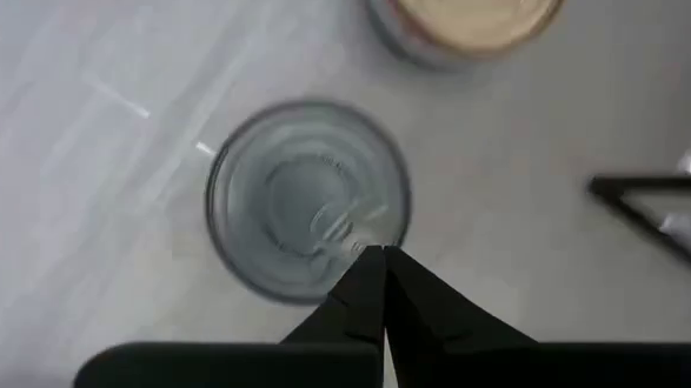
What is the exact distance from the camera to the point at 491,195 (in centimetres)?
21.4

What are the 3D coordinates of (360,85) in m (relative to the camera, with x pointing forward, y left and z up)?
(0.194, -0.008, 0.055)

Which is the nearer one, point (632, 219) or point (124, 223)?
point (124, 223)

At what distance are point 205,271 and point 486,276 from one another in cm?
15.3

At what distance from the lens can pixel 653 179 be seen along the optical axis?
209mm

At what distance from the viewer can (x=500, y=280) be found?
0.219 m

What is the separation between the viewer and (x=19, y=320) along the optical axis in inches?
6.63

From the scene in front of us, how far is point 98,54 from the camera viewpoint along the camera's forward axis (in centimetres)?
16.8

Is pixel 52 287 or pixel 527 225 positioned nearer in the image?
pixel 52 287

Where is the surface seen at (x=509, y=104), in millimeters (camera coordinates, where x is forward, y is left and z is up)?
(212, -91, 50)

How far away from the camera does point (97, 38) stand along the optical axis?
0.168m

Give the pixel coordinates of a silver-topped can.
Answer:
[306, 199]

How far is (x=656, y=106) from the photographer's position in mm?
234

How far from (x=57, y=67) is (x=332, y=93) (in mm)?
122

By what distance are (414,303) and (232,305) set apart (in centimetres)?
14.0

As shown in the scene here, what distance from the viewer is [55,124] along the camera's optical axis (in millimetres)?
166

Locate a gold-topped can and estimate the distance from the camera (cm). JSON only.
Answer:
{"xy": [473, 17], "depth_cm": 15.7}

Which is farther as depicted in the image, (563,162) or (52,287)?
(563,162)

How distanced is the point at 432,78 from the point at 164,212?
15.0cm
